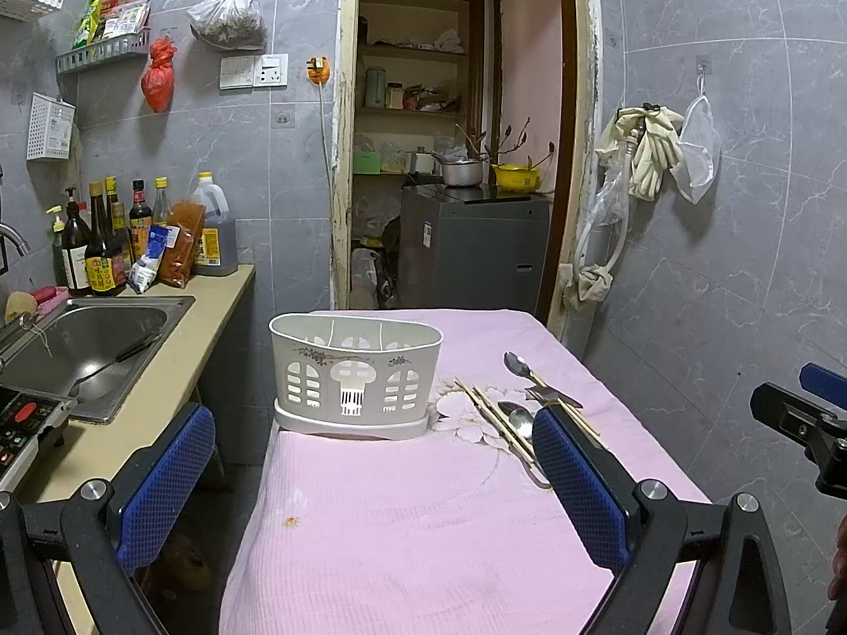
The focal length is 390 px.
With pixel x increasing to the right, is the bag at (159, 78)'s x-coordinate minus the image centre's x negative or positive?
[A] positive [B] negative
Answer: B
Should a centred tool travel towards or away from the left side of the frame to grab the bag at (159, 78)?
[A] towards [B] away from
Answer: A
